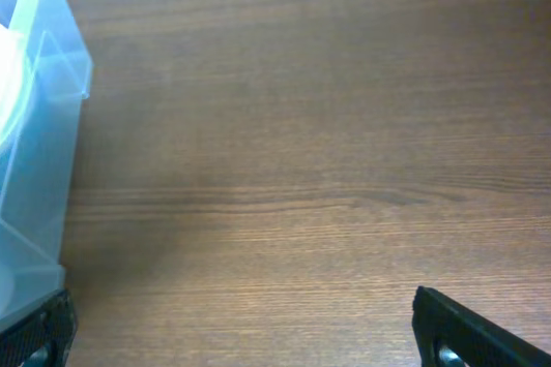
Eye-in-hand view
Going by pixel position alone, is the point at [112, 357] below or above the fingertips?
The point at [112, 357] appears below the fingertips in the picture.
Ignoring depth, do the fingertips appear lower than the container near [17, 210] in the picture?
Yes.
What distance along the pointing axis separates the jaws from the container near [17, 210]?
0.148 m ahead.
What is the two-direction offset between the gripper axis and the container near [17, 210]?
Move 0.166 m to the left and 0.051 m down.
